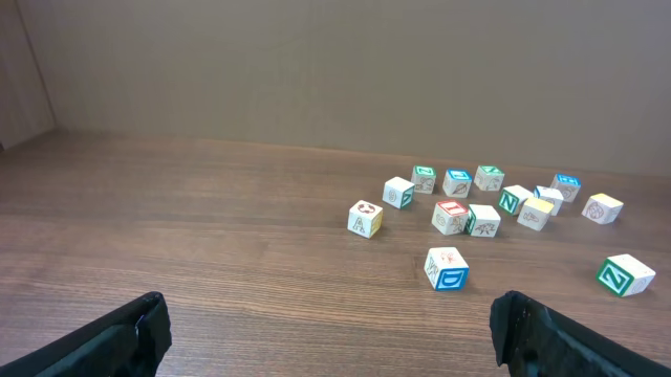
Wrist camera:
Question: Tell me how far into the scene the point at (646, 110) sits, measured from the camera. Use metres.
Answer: 0.567 metres

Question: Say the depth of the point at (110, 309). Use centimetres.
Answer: 28.9 centimetres

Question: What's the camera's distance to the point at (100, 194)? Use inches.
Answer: 17.4 inches

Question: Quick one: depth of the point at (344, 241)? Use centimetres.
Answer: 39.4 centimetres

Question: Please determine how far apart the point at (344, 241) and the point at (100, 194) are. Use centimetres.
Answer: 32.6 centimetres

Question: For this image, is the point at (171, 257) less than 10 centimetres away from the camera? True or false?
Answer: false

